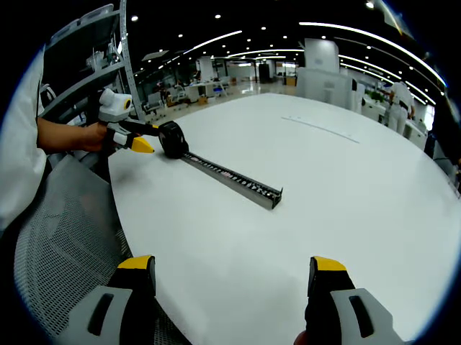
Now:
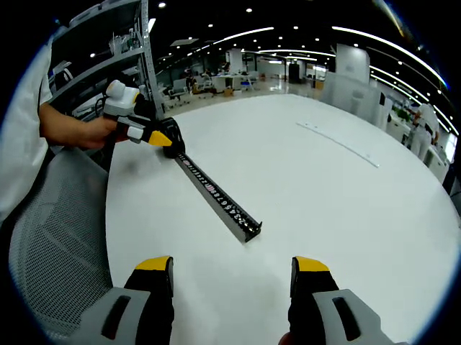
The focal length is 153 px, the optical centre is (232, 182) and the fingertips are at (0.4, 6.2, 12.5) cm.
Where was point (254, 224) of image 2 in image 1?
[276, 192]
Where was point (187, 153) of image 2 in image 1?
[192, 151]
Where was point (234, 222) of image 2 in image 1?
[258, 194]
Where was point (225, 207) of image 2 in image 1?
[246, 185]
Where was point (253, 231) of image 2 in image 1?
[276, 198]
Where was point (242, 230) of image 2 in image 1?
[267, 199]
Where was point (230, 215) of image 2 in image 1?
[253, 190]
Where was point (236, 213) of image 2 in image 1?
[257, 188]
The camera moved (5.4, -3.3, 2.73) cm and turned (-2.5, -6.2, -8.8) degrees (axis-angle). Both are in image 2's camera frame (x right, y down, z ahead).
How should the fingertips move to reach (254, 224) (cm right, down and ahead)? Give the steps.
Same point in image 1: (276, 192)
Lens distortion: small
Corrected for the turn = (276, 192) rotated by (2.5, 6.2, 8.8) degrees = (293, 194)
Disparity in x = 293 − 254 = 39 px
Pixels from centre = 293 − 232 = 61 px
Depth = (focal length × move right − pixels from centre × move ahead) / disparity = (153 × 5.4 − 61 × 2.73) / 39 = (826.2 − 166.53) / 39 = 659.67 / 39 = 16.9 cm
Right of the camera ≈ 2.5 cm
Down from the camera ≈ 4.9 cm
Offset = (right, down, depth) − fingertips = (2.5, 4.9, 16.9) − (0.4, 6.2, 12.5) = (2.1, -1.3, 4.4) cm
Is that point where the fingertips would close? no
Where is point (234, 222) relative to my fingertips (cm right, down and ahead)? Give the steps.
Same point in image 1: (258, 194)
Lens distortion: small
Corrected for the turn = (258, 194) rotated by (2.5, 6.2, 8.8) degrees = (274, 193)
Disparity in x = 274 − 234 = 40 px
Pixels from centre = 274 − 232 = 42 px
Depth = (focal length × move right − pixels from centre × move ahead) / disparity = (153 × 5.4 − 42 × 2.73) / 40 = (826.2 − 114.66) / 40 = 711.54 / 40 = 17.8 cm
Right of the camera ≈ 0.2 cm
Down from the camera ≈ 4.8 cm
Offset = (right, down, depth) − fingertips = (0.2, 4.8, 17.8) − (0.4, 6.2, 12.5) = (-0.2, -1.4, 5.3) cm
Is that point where the fingertips would close? no
